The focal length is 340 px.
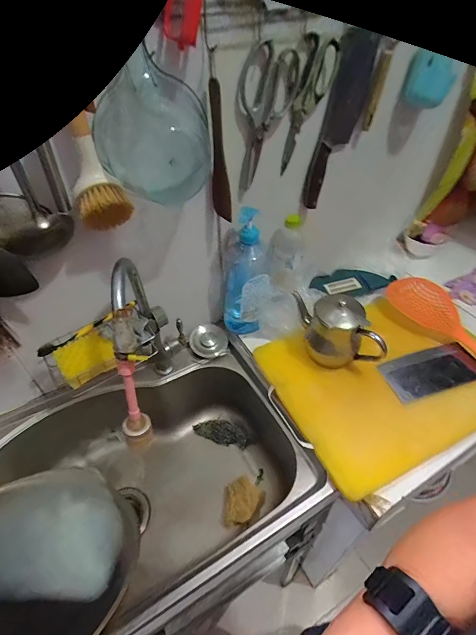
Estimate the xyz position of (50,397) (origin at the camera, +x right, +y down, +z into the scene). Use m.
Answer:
(-0.374, 0.160, 0.678)

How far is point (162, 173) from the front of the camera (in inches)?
20.39

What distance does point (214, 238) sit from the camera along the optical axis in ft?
2.144

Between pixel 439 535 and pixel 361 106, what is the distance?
67.7 centimetres

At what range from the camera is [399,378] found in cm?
64.3

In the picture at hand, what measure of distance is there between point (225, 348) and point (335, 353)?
0.814ft

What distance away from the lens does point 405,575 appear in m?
0.256

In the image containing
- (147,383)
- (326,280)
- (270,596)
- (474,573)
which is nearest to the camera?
(474,573)

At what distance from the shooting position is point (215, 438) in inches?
30.53

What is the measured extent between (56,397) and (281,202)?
592 millimetres

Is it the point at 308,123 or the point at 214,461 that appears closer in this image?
the point at 308,123

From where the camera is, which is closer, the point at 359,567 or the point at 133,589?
the point at 133,589

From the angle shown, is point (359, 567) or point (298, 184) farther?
point (359, 567)

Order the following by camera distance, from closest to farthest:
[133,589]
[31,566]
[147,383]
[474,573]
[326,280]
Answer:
[474,573] < [31,566] < [133,589] < [147,383] < [326,280]

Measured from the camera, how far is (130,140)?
47.2cm

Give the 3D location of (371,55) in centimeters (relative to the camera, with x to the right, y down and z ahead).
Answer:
(24.0, -47.1, 61.1)

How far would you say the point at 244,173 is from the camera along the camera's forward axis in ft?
1.961

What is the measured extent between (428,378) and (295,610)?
907 millimetres

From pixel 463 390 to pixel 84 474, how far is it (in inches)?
26.42

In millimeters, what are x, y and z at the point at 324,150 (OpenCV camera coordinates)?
(161, -312, 635)

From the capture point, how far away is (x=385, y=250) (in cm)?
85.0

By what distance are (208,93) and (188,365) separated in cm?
50.2

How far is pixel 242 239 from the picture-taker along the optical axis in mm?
638
